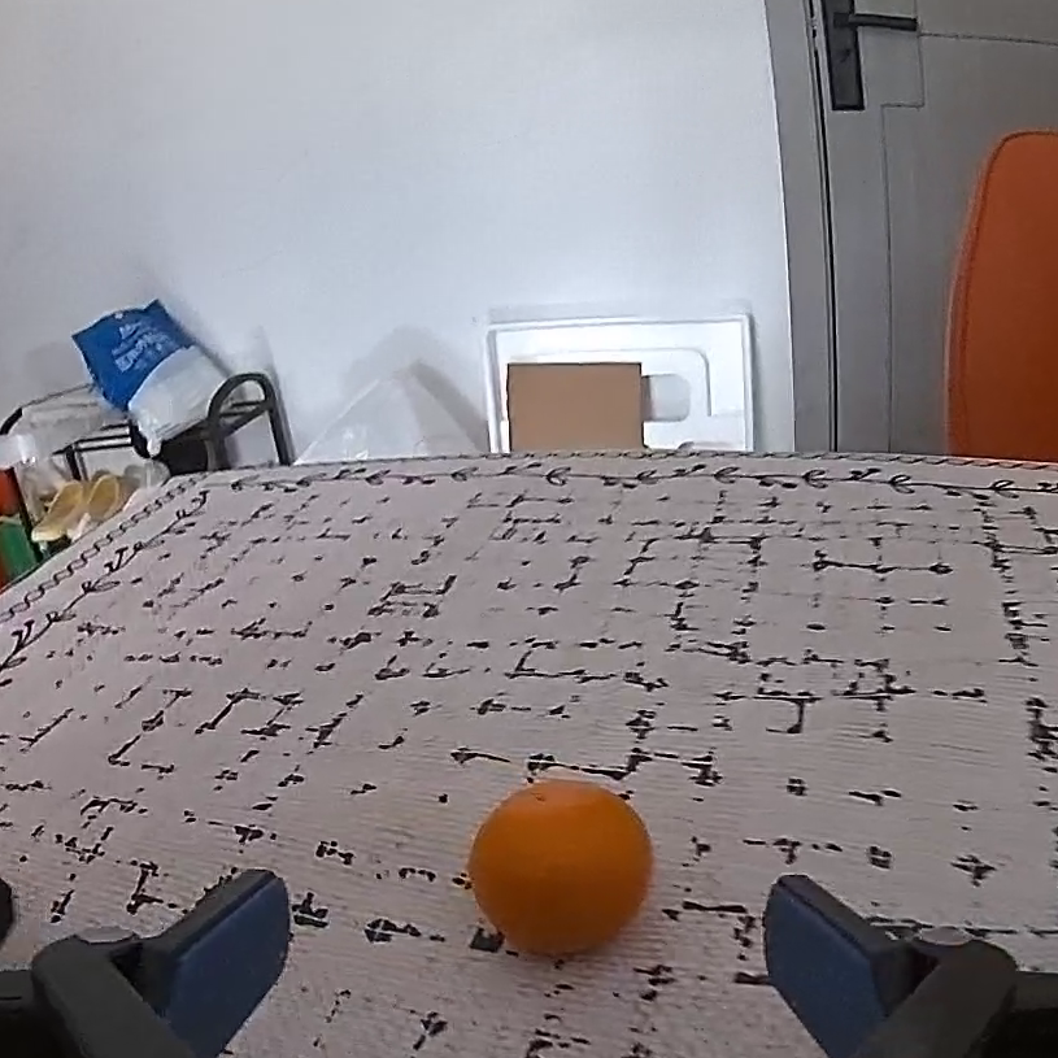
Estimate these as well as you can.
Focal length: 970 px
[request] Measure the width of the orange seen at 564,861 from the image.
[reply] About 0.038 m, judging by the image.
[request] How far is the orange seen at 564,861 from me, looking through this camera?
[reply] 0.191 m.
